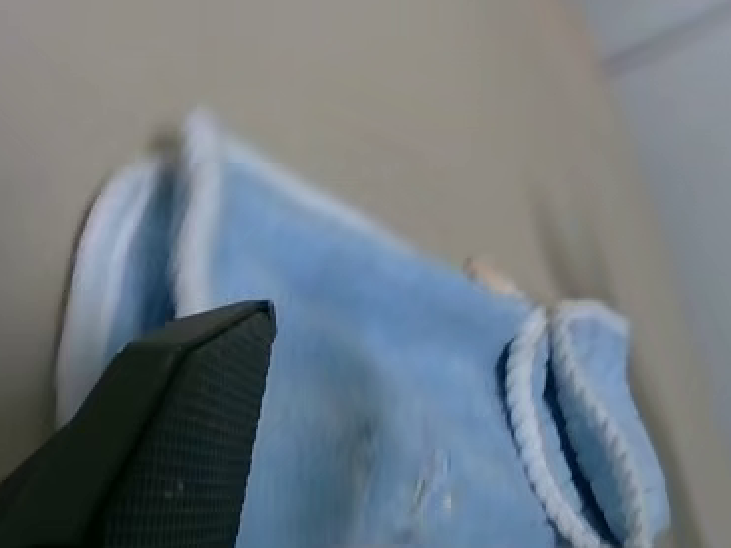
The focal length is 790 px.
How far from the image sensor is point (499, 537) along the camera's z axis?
0.749 feet

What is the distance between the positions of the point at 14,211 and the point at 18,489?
0.245 ft

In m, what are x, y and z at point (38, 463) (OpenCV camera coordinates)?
(-0.026, 0.015, 0.067)

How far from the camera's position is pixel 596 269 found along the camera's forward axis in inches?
19.62

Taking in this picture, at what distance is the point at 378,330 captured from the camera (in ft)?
0.661

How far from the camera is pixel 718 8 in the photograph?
82.3 centimetres

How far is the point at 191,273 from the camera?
139 millimetres

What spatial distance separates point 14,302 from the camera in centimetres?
12.3

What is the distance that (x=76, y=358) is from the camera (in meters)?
0.126

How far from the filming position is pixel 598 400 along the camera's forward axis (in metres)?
0.278

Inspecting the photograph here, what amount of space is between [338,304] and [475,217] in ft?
0.470

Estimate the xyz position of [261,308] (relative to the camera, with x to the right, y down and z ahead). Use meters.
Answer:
(-0.013, 0.004, 0.102)

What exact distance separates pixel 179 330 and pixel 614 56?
863mm

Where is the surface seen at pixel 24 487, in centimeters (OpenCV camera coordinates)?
(-2.7, 1.7, 6.4)

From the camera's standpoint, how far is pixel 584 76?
30.41 inches
